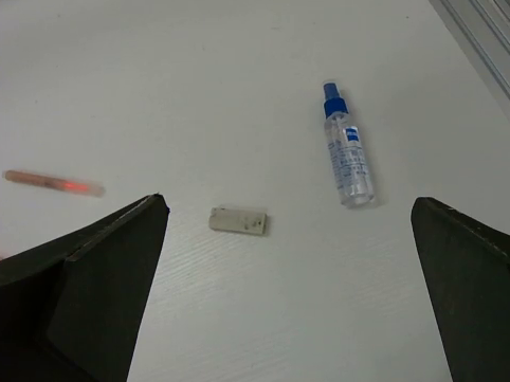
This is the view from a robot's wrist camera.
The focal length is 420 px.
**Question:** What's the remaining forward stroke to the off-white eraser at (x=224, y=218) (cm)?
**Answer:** About 12.7cm, forward only.

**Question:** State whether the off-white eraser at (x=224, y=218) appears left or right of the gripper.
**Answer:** Left, as far as I can tell.

